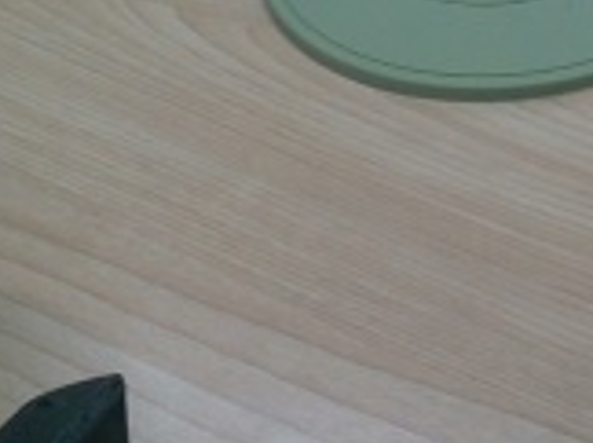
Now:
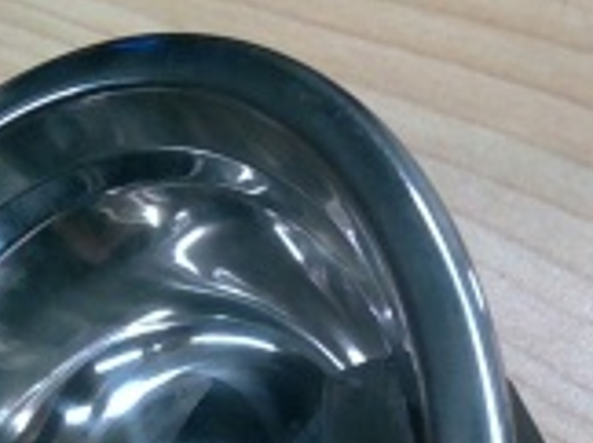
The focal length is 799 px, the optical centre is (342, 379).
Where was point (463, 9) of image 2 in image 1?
[30, 227]
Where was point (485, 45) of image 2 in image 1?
[41, 253]
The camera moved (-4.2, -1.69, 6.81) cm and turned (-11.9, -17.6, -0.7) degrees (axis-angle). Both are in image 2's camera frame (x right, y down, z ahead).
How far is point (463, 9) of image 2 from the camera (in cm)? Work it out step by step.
Same point in image 1: (30, 227)
Lens distortion: small
With the camera's turn undone = (30, 227) rotated by (11.9, 17.6, 0.7) degrees = (283, 59)
Disparity in x = 283 - 463 = -180 px
Pixels from centre = 283 - 342 = -59 px
Depth = (focal length * move right - pixels from centre * move ahead) / disparity = (799 * (-4.2) - (-59) * 6.81) / (-180) = (-3355.8 - (-401.79)) / (-180) = -2954.01 / (-180) = 16.4 cm
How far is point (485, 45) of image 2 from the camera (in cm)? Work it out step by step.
Same point in image 1: (41, 253)
Lens distortion: small
With the camera's turn undone = (41, 253) rotated by (11.9, 17.6, 0.7) degrees = (294, 86)
Disparity in x = 294 - 485 = -191 px
Pixels from centre = 294 - 342 = -48 px
Depth = (focal length * move right - pixels from centre * move ahead) / disparity = (799 * (-4.2) - (-48) * 6.81) / (-191) = (-3355.8 - (-326.88)) / (-191) = -3028.92 / (-191) = 15.9 cm
